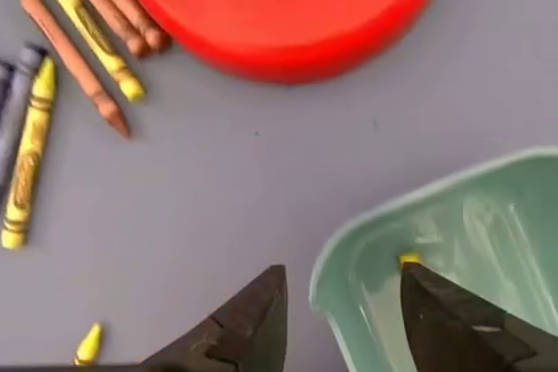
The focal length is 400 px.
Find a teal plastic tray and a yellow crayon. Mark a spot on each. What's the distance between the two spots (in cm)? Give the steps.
Teal plastic tray: pixel (525, 227), depth ≈ 17.0 cm
Yellow crayon: pixel (43, 88), depth ≈ 18.5 cm
Offset across the image ≈ 22.5 cm
Depth offset = 18.5 − 17.0 = 1.5 cm
Distance = √(offset across the image² + depth offset²) = √(22.5² + 1.5²) = 22.5 cm
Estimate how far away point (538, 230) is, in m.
0.17
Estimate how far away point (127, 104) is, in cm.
18.8
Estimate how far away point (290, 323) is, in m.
0.19
